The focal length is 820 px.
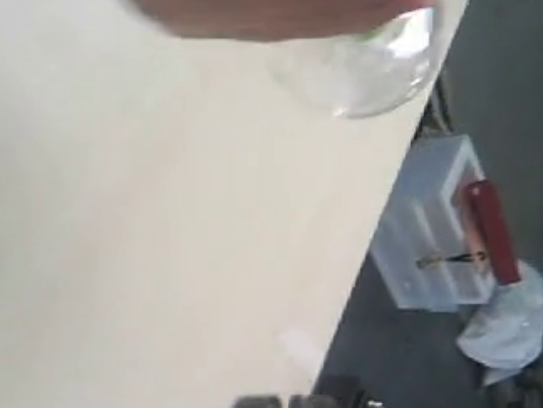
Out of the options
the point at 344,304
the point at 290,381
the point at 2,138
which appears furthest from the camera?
the point at 344,304

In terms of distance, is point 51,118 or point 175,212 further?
point 175,212

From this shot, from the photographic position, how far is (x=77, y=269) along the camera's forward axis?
0.329m

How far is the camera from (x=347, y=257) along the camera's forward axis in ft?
1.622

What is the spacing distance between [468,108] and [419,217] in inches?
20.15

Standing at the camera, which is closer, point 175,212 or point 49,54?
point 49,54

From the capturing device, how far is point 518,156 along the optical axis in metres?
2.666

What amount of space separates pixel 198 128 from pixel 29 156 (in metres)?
0.101

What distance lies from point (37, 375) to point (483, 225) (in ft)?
6.165

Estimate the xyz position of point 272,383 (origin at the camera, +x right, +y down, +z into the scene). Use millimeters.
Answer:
(0, 93, 423)

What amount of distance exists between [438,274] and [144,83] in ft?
5.878

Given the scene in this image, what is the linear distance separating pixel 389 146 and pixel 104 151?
0.254 metres

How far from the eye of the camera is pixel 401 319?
218.7cm

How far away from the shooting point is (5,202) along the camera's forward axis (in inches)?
12.03

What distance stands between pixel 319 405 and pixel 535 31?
2.981 metres

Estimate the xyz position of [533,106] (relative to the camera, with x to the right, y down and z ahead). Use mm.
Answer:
(894, -330, 2820)

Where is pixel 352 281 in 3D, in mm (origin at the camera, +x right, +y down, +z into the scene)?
(49, 47, 498)

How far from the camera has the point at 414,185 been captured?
79.75 inches

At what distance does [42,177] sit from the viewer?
0.320 metres

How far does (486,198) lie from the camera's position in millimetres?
2096

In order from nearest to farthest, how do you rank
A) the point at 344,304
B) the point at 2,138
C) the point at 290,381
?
1. the point at 2,138
2. the point at 290,381
3. the point at 344,304

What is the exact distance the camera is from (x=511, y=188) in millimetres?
2587

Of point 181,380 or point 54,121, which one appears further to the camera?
point 181,380
